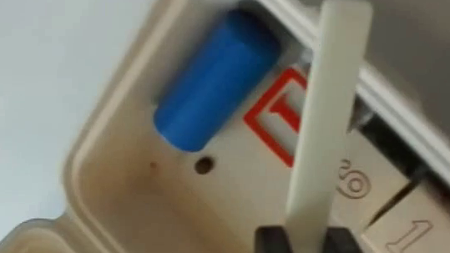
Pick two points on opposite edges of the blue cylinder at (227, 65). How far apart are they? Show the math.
Real span ≈ 6.6 cm
Opposite edges: (165, 140), (263, 24)
Span in pixels = √((263 − 165)² + (140 − 24)²) = 152 px
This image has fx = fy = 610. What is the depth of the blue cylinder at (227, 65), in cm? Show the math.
Depth = focal length × real span / span in pixels = 610 × 6.6 / 152 = 26.5 cm
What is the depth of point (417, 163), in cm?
23.3
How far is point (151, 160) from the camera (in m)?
0.33
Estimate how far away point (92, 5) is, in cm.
31.8
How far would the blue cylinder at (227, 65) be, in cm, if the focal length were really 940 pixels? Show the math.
Depth = focal length × real span / span in pixels = 940 × 6.6 / 152 = 40.8 cm
